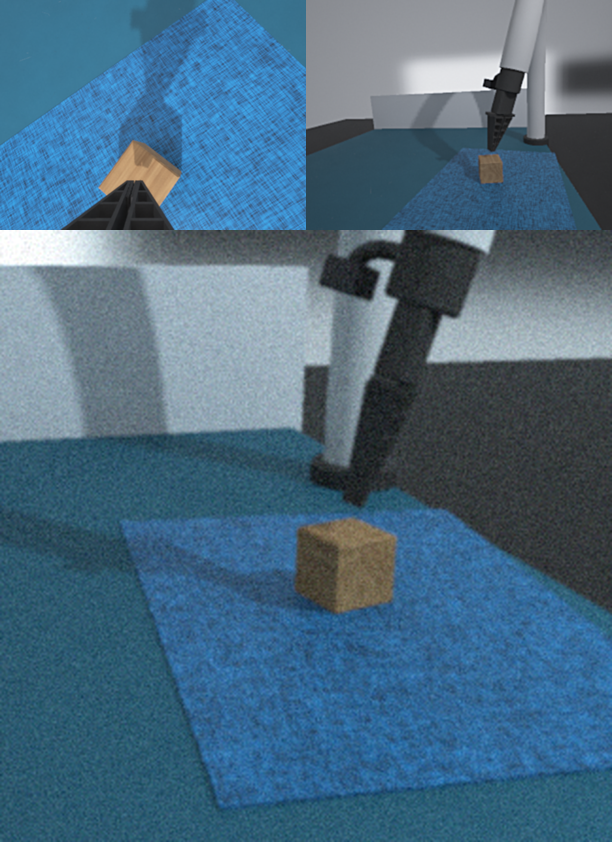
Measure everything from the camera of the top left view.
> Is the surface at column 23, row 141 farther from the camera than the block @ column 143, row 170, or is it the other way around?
surface at column 23, row 141
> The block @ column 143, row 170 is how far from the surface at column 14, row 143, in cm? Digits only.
19.9
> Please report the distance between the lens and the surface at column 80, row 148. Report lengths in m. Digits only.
0.229
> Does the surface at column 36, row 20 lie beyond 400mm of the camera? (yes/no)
No
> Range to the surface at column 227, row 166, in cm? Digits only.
19.6
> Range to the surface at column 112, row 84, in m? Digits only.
0.240
